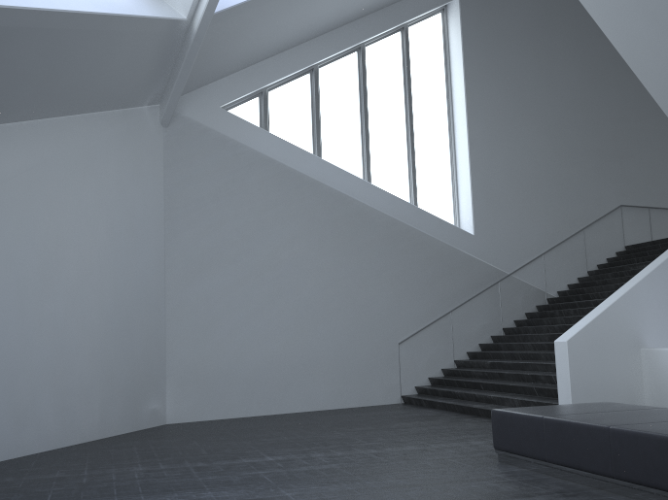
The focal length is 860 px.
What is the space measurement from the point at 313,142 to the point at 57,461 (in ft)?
31.8

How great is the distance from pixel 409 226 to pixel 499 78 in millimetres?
4859

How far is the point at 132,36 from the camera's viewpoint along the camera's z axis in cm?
1350

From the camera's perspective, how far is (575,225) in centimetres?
2200

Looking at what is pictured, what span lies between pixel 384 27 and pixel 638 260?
8188mm

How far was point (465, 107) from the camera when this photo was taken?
2056 cm

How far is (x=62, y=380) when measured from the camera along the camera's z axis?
12887 millimetres

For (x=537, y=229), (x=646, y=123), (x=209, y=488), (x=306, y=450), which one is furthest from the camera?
(x=646, y=123)

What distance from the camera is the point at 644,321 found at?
44.2 ft

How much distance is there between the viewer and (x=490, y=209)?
20.6m

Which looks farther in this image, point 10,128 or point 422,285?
point 422,285

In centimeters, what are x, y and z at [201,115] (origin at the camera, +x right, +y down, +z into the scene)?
(-260, -266, 1691)

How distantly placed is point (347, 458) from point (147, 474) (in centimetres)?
232

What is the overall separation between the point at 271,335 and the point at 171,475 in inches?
300

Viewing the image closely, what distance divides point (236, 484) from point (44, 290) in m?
5.27

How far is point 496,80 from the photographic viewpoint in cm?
2114

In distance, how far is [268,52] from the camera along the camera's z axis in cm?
1766

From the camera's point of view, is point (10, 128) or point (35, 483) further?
point (10, 128)

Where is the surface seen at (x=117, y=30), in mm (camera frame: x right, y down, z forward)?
(-3283, -3328, 12948)

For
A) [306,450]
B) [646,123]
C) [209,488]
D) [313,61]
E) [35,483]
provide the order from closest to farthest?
[209,488] → [35,483] → [306,450] → [313,61] → [646,123]

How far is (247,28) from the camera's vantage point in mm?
16376

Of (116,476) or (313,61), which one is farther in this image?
(313,61)

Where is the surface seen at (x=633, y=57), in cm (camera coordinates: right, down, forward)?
(496, -319, 1412)
